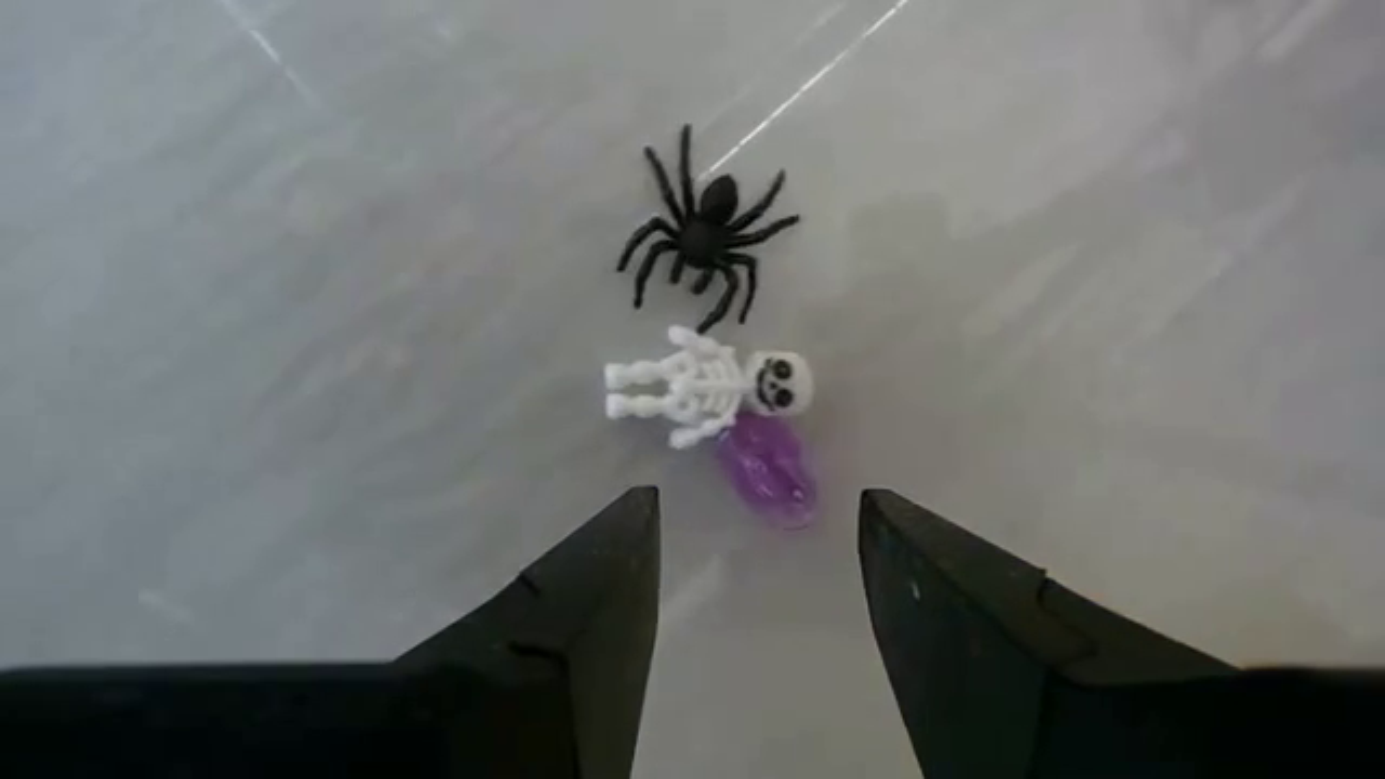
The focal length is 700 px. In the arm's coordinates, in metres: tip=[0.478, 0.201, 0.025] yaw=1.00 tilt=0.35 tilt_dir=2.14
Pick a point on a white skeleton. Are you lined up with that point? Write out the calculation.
White skeleton: at (710, 386)
Spot straight below the gripper: (739, 498)
Gap right in the image ≈ -0.007 m
Gap up in the image ≈ 0.020 m
Image right, in the arm's axes = (cos(yaw), sin(yaw)) = (cos(1.00), sin(1.00)) = (0.540, 0.841)
Image up, in the arm's axes = (-sin(yaw), cos(yaw)) = (-0.841, 0.540)
Move = gap right × image right + gap up × image up = -0.007 × (0.540, 0.841) + 0.020 × (-0.841, 0.540) = (-0.021, 0.005) m
Goal = tip + move = (0.478, 0.201) + (-0.021, 0.005) = (0.457, 0.206) m
Length of the move = √((-0.021)² + 0.005²) = 0.022 m
Lined up (within 0.02 m)? 0.022 ≥ 0.02, so no
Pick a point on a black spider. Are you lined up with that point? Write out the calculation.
Black spider: at (697, 219)
Spot straight below the gripper: (739, 498)
Gap right in the image ≈ -0.008 m
Gap up in the image ≈ 0.050 m
Image right, in the arm's axes = (cos(yaw), sin(yaw)) = (cos(1.00), sin(1.00)) = (0.540, 0.841)
Image up, in the arm's axes = (-sin(yaw), cos(yaw)) = (-0.841, 0.540)
Move = gap right × image right + gap up × image up = -0.008 × (0.540, 0.841) + 0.050 × (-0.841, 0.540) = (-0.046, 0.020) m
Goal = tip + move = (0.478, 0.201) + (-0.046, 0.020) = (0.432, 0.221) m
Length of the move = √((-0.046)² + 0.020²) = 0.050 m
Lined up (within 0.02 m)? 0.050 ≥ 0.02, so no
